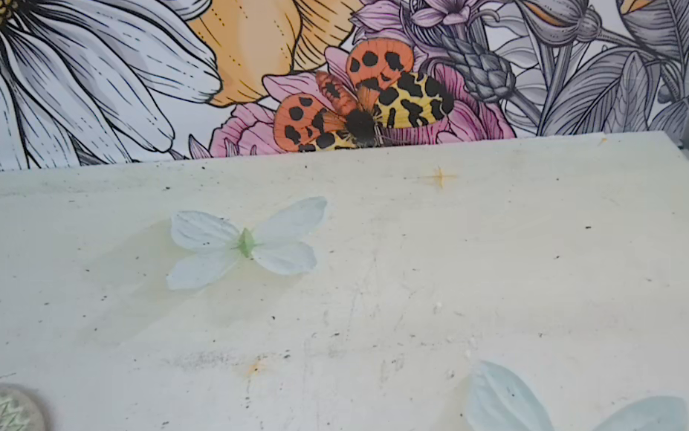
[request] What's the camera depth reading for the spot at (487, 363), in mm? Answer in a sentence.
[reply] The spot at (487, 363) lies at roughly 239 mm from the camera.
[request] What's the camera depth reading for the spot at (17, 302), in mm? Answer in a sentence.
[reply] The distance from the camera to the spot at (17, 302) is 339 mm.
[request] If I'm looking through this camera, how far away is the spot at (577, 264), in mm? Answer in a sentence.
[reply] The z-distance from the camera to the spot at (577, 264) is 285 mm.
